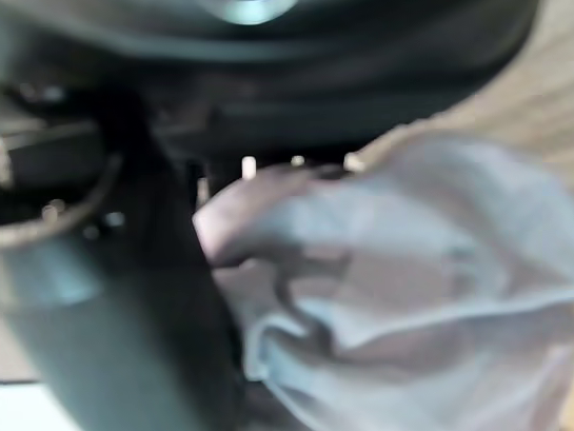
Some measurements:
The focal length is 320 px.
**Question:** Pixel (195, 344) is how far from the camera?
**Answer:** 73 mm

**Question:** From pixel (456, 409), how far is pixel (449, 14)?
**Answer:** 115 mm

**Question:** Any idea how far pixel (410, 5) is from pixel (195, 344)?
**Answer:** 88 mm

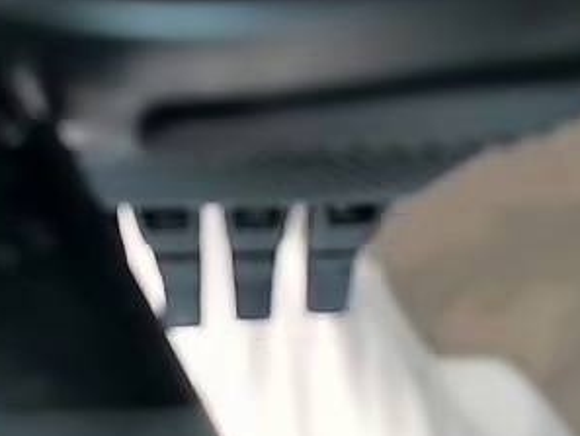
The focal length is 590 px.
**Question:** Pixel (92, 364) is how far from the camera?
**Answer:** 62 mm

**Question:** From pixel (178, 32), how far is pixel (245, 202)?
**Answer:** 30 mm

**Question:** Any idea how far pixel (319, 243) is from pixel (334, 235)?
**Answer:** 5 mm

